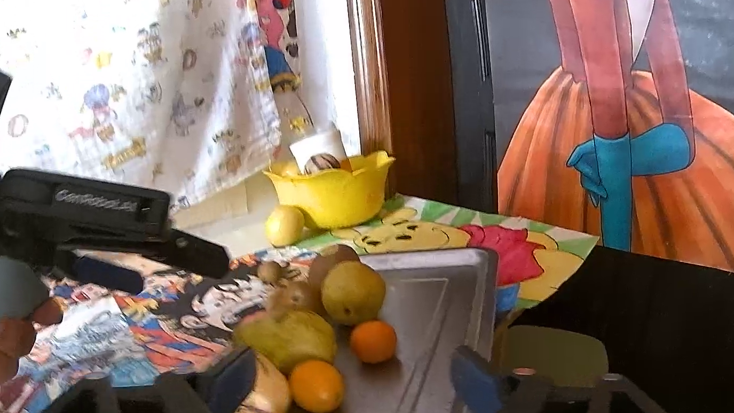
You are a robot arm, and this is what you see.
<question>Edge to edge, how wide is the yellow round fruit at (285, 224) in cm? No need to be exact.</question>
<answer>6 cm.</answer>
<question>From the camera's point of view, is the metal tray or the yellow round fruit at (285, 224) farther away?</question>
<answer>The yellow round fruit.</answer>
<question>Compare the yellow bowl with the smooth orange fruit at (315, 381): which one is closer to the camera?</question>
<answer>The smooth orange fruit.</answer>
